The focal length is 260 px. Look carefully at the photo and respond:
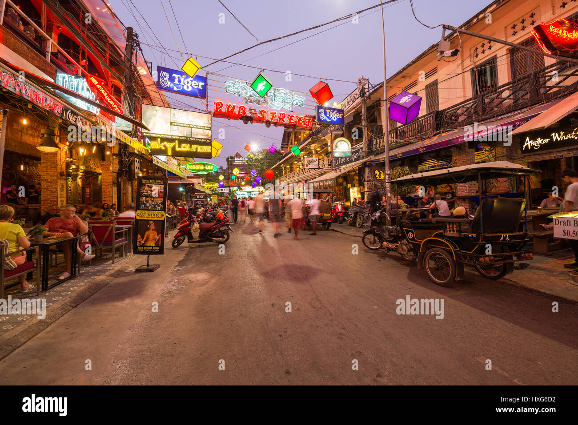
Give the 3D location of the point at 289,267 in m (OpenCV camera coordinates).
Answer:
(0.02, 1.39, 6.51)

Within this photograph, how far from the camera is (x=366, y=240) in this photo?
9.12 meters

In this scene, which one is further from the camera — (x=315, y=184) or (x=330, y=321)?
(x=315, y=184)

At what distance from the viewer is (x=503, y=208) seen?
486 cm

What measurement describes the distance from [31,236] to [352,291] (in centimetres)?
700

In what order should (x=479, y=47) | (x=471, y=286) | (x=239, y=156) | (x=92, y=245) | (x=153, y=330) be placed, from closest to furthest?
(x=153, y=330), (x=471, y=286), (x=92, y=245), (x=479, y=47), (x=239, y=156)

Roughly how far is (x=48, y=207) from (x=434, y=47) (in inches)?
689

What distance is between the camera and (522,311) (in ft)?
12.5

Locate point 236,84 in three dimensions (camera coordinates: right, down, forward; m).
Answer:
(-3.16, -7.71, 15.51)

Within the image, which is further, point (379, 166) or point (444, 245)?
point (379, 166)

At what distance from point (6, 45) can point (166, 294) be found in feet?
29.1

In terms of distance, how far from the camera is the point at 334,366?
254 centimetres

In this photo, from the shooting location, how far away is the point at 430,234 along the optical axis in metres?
5.82

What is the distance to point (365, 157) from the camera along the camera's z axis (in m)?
18.0

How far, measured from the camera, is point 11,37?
755cm

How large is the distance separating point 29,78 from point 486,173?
9.89 metres

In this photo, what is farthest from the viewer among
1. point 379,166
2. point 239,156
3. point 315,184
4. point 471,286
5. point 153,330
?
point 239,156

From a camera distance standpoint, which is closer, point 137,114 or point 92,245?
point 92,245

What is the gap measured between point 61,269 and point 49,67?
8147 mm

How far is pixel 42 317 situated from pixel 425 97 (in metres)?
17.0

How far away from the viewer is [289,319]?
3658 mm

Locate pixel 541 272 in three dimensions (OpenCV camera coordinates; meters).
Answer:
(5.50, 1.31, 5.62)
